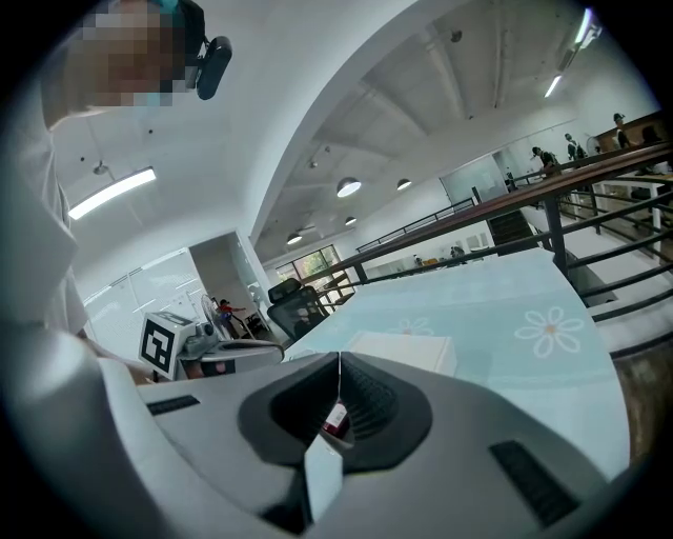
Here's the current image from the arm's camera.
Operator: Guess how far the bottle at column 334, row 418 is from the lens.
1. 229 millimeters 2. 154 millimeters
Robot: 1.
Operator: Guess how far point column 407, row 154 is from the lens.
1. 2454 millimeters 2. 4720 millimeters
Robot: 2.
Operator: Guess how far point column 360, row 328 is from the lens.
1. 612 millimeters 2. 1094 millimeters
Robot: 1.
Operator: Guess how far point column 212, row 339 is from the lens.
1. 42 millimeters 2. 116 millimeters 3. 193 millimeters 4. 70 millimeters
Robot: 3.
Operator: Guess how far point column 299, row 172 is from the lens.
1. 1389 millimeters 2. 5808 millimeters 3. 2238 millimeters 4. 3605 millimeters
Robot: 4.
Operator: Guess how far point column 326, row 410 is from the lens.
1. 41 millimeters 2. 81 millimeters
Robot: 2.
